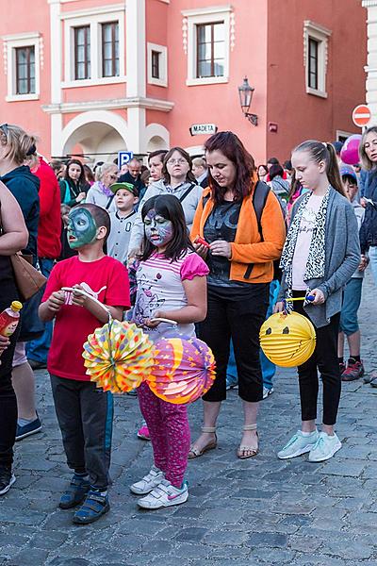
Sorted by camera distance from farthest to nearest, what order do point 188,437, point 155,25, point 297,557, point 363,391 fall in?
point 155,25 → point 363,391 → point 188,437 → point 297,557

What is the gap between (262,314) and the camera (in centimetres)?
527

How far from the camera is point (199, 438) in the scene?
5430mm

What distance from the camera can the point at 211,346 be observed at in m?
5.27

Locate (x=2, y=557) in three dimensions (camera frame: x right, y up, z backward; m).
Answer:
(-0.85, -1.25, -3.89)

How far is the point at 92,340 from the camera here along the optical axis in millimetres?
3922

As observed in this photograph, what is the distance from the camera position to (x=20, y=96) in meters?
27.4

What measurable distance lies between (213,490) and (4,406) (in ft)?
4.06

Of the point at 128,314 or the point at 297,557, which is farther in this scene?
the point at 128,314

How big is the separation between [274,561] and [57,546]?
1023mm

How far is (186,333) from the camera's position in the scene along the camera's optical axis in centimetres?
456

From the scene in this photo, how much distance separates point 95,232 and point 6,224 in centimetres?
54

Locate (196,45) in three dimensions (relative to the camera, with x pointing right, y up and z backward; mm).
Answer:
(238, 7046, -25344)

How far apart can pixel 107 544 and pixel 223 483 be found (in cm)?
100

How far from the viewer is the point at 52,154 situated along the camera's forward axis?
26.5 m

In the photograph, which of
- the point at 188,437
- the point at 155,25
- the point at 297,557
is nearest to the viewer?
the point at 297,557

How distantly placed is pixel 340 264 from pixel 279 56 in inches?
808

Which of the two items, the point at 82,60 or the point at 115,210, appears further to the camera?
the point at 82,60

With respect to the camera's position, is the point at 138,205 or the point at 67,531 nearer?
the point at 67,531

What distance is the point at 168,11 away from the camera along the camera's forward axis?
83.7 ft

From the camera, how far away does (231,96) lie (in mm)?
24562

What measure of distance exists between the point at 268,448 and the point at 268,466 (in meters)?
0.35

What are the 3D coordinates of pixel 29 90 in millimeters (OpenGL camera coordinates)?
(-5137, 6235, -27578)
